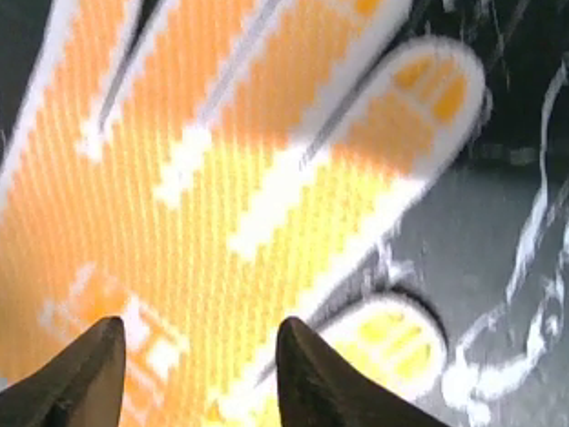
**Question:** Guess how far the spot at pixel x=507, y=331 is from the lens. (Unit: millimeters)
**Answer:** 201 millimeters.

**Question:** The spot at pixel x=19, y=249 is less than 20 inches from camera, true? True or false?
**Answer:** True.

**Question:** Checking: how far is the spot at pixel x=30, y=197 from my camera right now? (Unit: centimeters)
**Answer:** 22.1 centimeters.

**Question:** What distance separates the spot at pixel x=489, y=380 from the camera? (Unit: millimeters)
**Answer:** 206 millimeters.

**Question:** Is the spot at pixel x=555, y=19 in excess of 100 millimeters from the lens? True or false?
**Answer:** True.

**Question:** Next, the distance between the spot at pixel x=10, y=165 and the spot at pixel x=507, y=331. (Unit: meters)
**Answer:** 0.157 meters.

